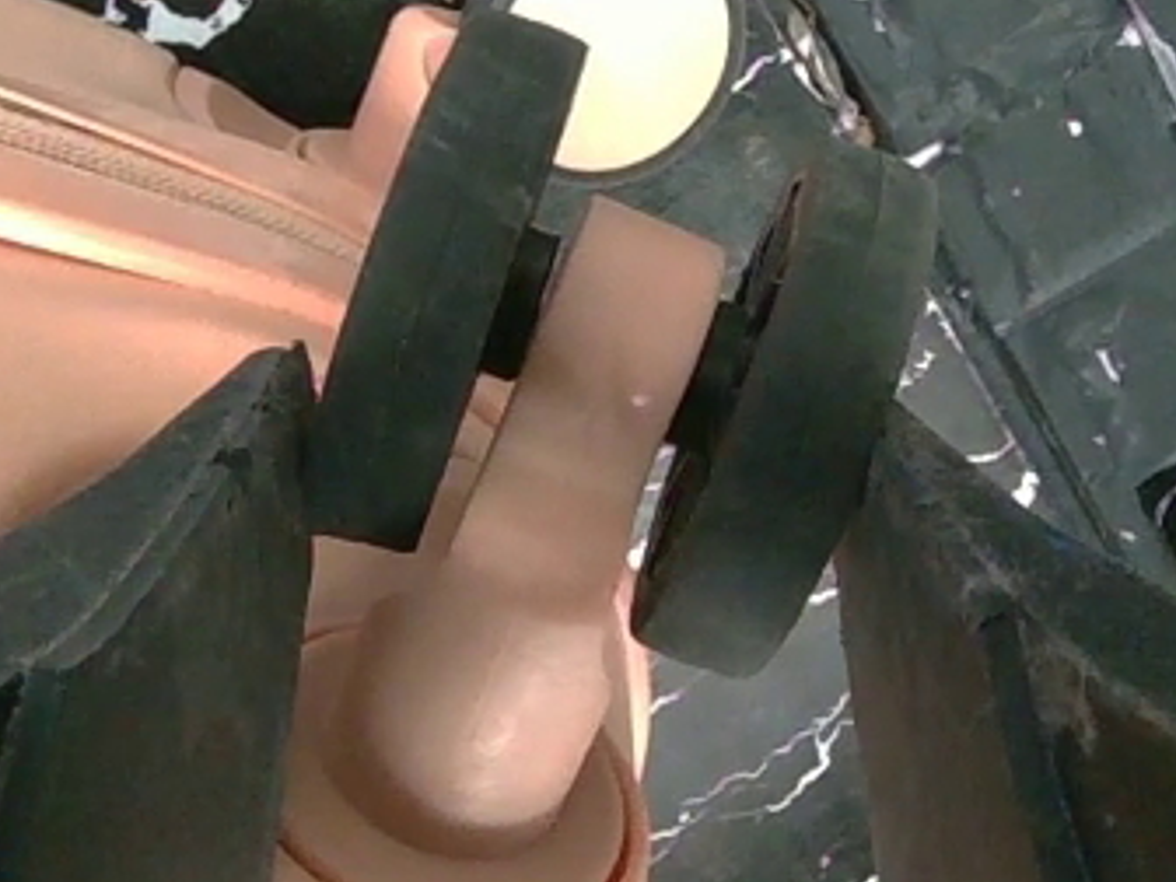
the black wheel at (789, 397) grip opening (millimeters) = 17
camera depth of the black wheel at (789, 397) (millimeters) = 127
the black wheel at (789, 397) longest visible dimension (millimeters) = 49
